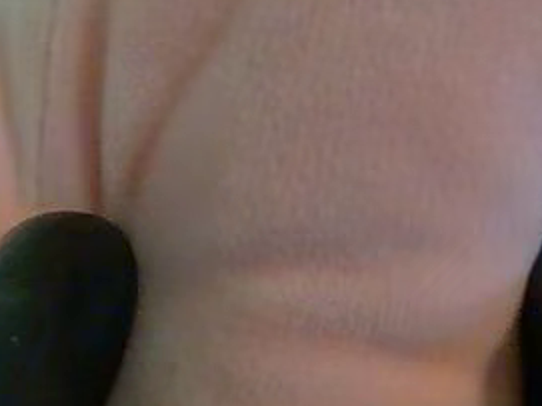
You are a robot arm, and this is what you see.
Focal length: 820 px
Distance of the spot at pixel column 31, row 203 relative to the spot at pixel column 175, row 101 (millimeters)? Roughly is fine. 27
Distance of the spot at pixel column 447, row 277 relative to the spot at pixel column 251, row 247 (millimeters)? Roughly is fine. 19
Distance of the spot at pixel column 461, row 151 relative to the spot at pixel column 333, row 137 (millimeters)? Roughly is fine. 12
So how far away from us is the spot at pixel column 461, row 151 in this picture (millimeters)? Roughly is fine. 79
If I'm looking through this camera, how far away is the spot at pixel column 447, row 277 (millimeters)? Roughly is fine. 80
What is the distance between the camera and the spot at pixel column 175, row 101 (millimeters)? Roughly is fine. 89
